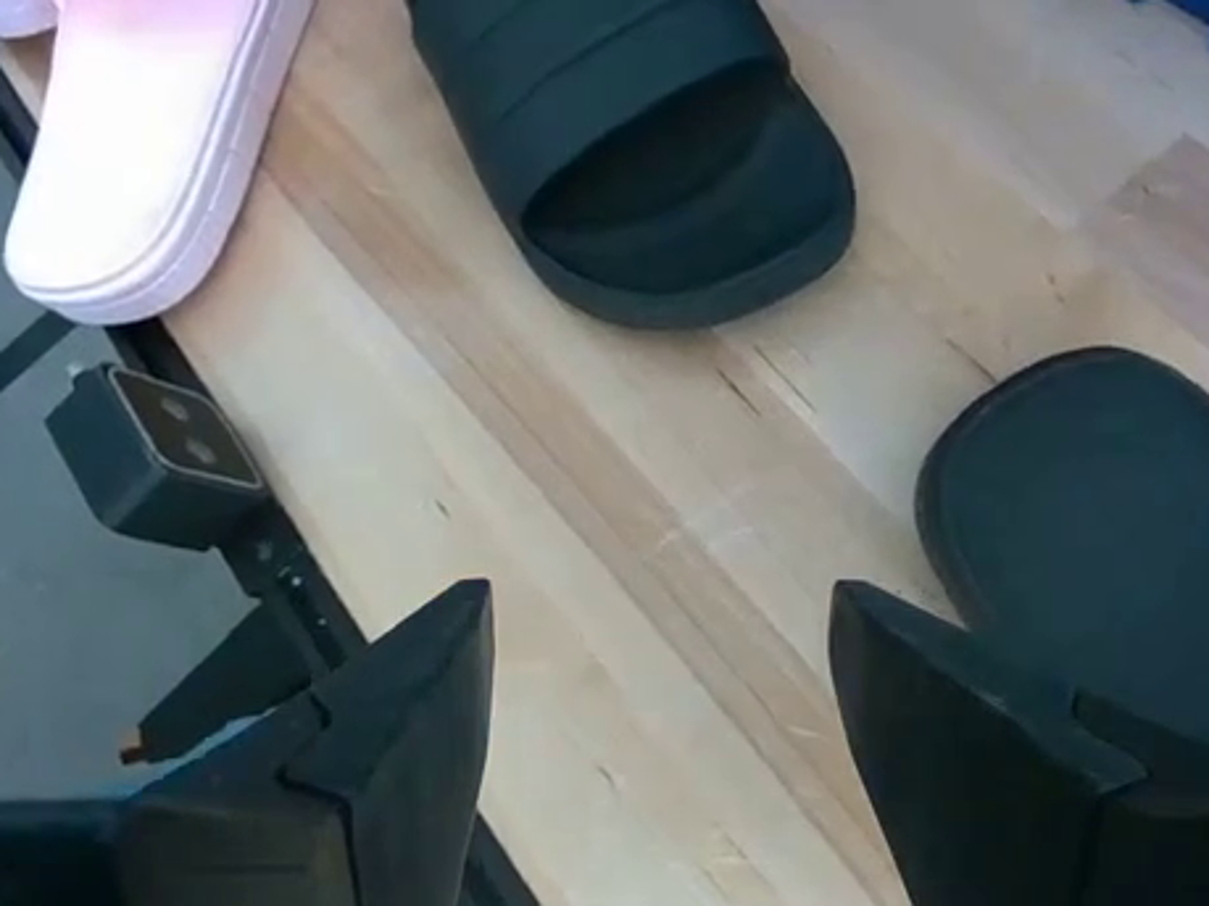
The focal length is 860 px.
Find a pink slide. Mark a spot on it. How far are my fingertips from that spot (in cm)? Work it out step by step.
Where the fingertips would meet: at (687, 618), depth ≈ 10.9 cm
Pink slide: at (169, 69), depth ≈ 30.1 cm
Forward = object depth − fingertip depth = 30.1 − 10.9 = 19.2 cm
Right of the fingertips ≈ -16.4 cm
Down from the fingertips ≈ -16.1 cm
Straight-line distance = √(forward² + right² + down²) = √(19.2² + (-16.4)² + (-16.1)²) = 29.9 cm
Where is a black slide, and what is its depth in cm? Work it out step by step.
Pixel: (649, 140)
Edges: (494, 199), (784, 54)
Size in pixels = √((784 − 494)² + (199 − 54)²) = 324 px
Physical size ≈ 8.8 cm
Distance from the camera = focal length × physical size / size in pixels = 860 × 8.8 / 324 = 23.4 cm
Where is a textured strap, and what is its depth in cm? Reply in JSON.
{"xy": [549, 67], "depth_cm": 22.9}
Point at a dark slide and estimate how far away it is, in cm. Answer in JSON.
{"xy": [1152, 567], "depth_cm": 18.8}
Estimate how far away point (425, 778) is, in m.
0.077
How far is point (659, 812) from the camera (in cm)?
22.6
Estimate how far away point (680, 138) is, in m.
0.233
